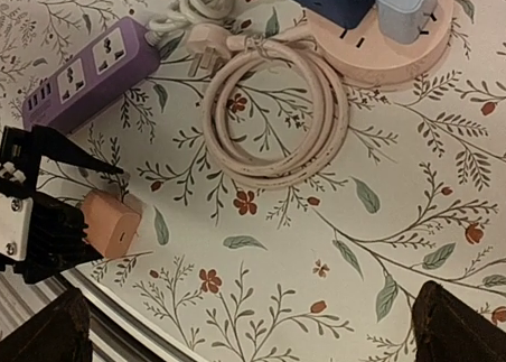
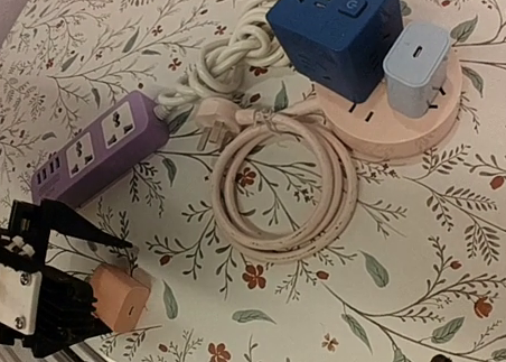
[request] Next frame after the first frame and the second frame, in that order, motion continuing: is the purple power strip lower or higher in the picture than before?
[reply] lower
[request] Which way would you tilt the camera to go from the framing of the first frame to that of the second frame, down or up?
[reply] up
